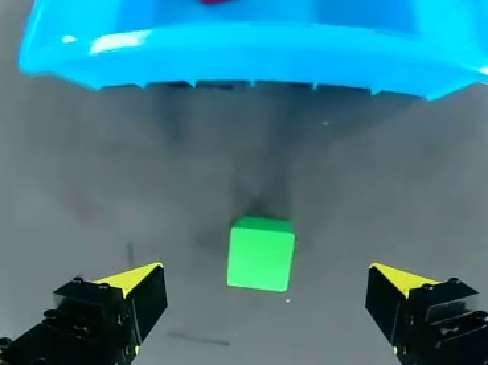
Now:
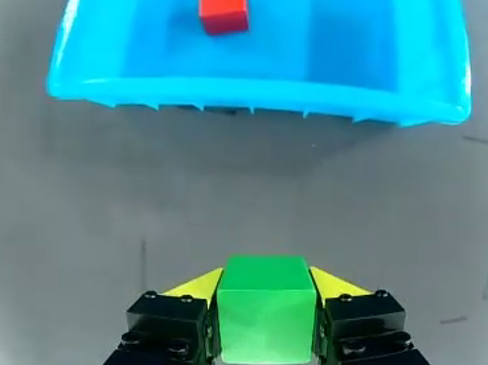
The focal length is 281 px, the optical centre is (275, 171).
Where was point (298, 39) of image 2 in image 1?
[303, 3]
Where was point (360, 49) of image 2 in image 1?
[373, 14]
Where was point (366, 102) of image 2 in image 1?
[392, 48]
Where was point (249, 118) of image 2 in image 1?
[250, 95]
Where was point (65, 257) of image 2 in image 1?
[50, 257]
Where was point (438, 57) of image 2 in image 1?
[465, 12]
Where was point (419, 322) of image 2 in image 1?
hidden
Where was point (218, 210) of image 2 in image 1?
[215, 201]
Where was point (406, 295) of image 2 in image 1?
hidden
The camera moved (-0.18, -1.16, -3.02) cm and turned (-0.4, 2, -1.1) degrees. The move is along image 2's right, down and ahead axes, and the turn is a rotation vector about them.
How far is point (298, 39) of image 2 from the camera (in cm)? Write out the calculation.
Match in image 1: (303, 3)
Lens distortion: too large to triangulate
Depth by eye ≈ 18.0 cm
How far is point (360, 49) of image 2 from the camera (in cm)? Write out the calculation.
Match in image 1: (373, 14)
Lens distortion: too large to triangulate
Depth by eye ≈ 18.0 cm
